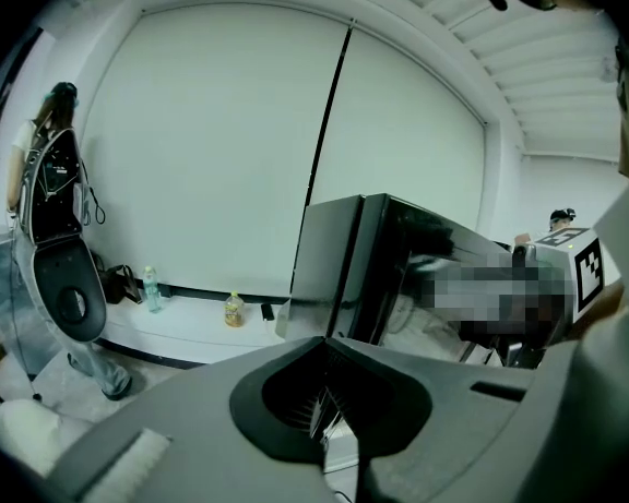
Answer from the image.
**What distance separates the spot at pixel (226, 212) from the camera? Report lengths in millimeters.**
Roughly 815 millimeters

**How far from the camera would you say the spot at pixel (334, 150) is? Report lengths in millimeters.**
Roughly 882 millimeters

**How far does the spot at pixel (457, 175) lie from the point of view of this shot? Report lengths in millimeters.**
Roughly 1080 millimeters

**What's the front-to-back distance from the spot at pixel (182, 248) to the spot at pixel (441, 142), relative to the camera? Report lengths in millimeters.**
Roughly 190 millimeters

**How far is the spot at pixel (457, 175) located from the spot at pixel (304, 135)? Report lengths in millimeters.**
Roughly 1320 millimeters

